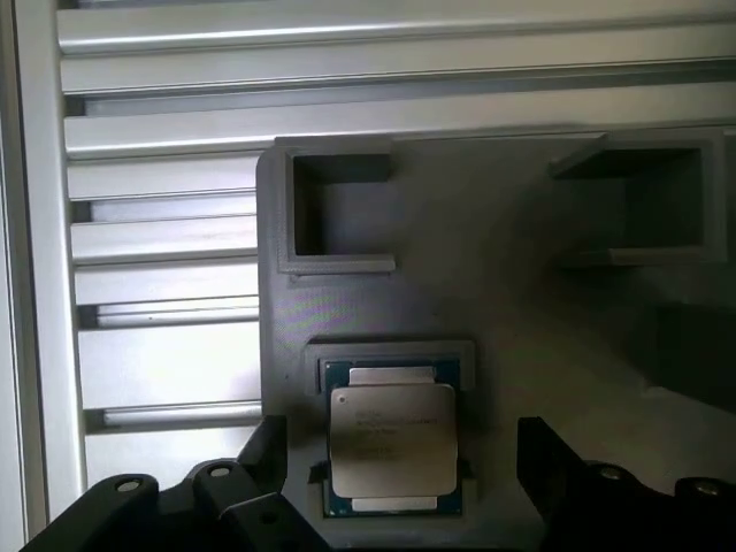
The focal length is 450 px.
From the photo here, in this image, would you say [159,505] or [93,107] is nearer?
[159,505]

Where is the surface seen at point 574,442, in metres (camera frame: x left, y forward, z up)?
(-0.075, 0.162, -0.058)

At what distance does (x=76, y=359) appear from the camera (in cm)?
16.8

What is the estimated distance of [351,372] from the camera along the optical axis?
0.149 m

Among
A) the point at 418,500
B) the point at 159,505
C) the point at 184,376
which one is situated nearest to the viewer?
the point at 159,505

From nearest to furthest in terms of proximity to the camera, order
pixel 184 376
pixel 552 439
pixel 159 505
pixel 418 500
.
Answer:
1. pixel 159 505
2. pixel 552 439
3. pixel 418 500
4. pixel 184 376

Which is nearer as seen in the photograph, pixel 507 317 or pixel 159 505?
pixel 159 505

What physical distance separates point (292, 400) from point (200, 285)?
54mm

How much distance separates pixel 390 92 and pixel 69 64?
119 mm

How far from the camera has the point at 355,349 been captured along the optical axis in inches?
5.95

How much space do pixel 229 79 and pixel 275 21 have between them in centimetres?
2.8

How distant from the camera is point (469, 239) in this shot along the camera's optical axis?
0.527ft

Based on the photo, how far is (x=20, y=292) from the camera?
0.168m

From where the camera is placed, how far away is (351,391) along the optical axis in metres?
0.147

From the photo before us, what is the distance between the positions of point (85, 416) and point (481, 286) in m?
0.155

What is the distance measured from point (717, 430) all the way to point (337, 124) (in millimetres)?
178

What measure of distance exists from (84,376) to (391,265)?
12.8 cm

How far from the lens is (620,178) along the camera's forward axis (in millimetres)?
160

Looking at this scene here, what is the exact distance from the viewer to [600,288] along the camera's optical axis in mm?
161

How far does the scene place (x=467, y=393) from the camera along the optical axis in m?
0.161

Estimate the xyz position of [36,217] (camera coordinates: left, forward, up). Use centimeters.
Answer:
(12.4, 16.7, 2.4)

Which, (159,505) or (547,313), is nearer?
(159,505)

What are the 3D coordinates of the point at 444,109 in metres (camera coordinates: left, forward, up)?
(-0.028, 0.166, 0.063)
